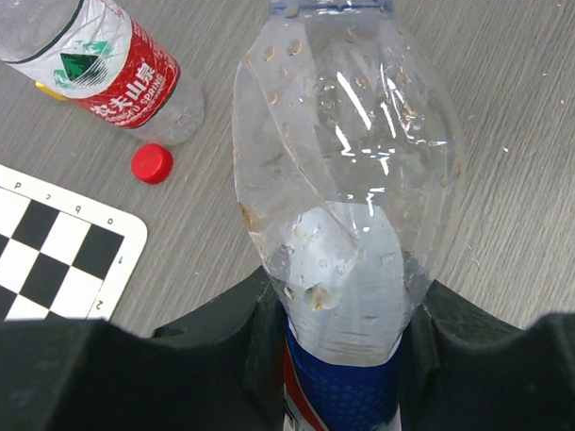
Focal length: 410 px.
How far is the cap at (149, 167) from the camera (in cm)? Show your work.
Actual span ~ 3.1 cm
Edge pixels: (143, 181), (161, 145)
Span in the image = sqrt((161 - 143)**2 + (181 - 145)**2) = 40 px
Depth = focal length * actual span / span in the image = 410 * 3.1 / 40 = 31.8 cm
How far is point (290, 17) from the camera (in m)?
0.085
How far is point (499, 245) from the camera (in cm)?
25.5
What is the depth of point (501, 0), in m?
0.301
